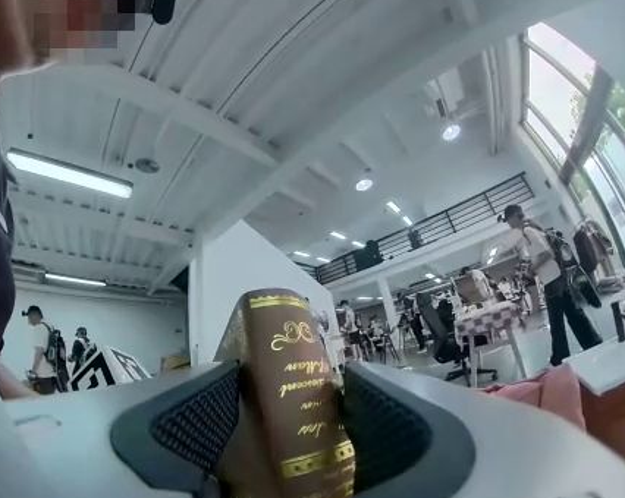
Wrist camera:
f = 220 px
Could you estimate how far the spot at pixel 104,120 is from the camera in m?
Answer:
That's 1.19 meters.
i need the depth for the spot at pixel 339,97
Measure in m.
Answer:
Its depth is about 1.59 meters.
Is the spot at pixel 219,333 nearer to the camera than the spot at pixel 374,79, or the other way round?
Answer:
I'd say the spot at pixel 374,79.
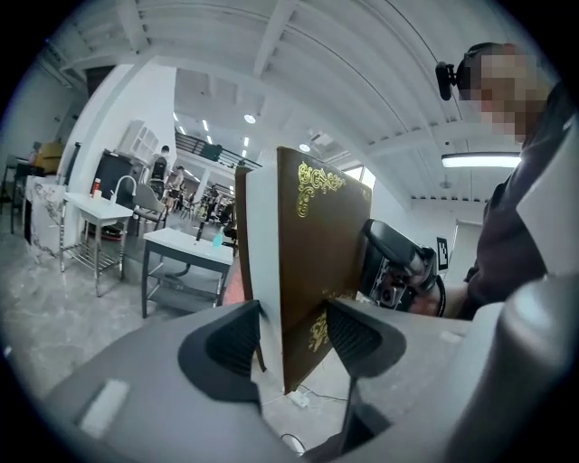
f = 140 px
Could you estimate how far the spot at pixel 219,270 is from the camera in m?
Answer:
That's 0.98 meters.
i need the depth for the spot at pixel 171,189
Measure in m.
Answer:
Its depth is about 3.45 meters.
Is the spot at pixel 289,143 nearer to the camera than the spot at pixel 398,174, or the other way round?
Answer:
I'd say the spot at pixel 398,174.
